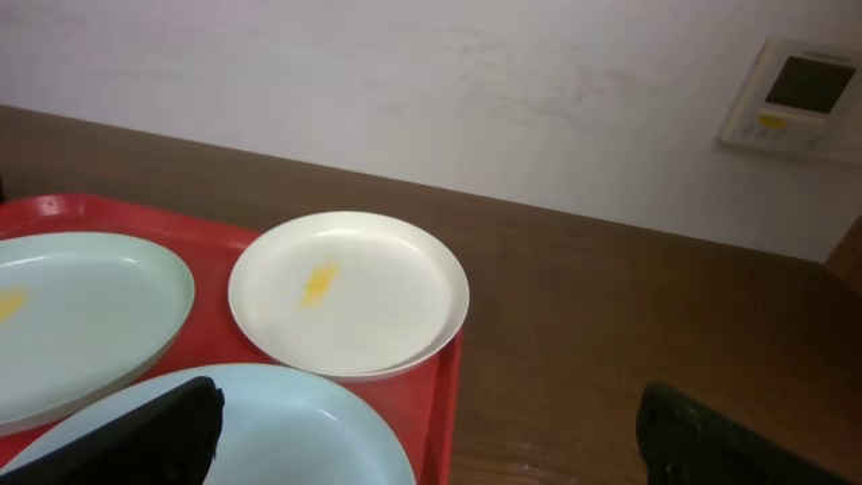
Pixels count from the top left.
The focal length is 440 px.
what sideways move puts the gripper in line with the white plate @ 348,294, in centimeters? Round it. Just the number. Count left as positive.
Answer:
7
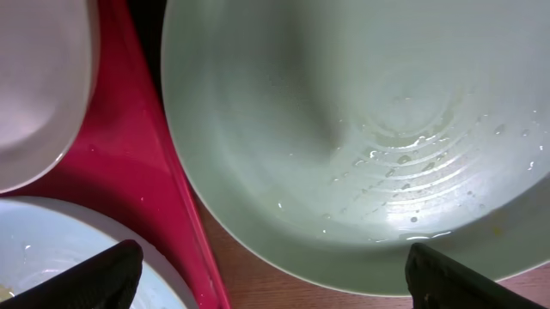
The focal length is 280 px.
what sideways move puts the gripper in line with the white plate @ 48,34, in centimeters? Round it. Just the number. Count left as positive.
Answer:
9
